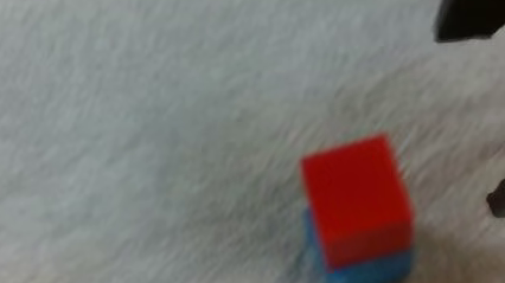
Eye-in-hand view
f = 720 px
1. If the goal is to get the blue cube near 368,270 farther from the photo's vertical midline, should I tap its right or left side?
Left.
2. If the camera pans steadily, which direction, right or left, keeps the red cube near 356,200 in view the longest?
Right.
3. Would panning the wrist camera slightly left bring the red cube near 356,200 nearer the image centre?
No.
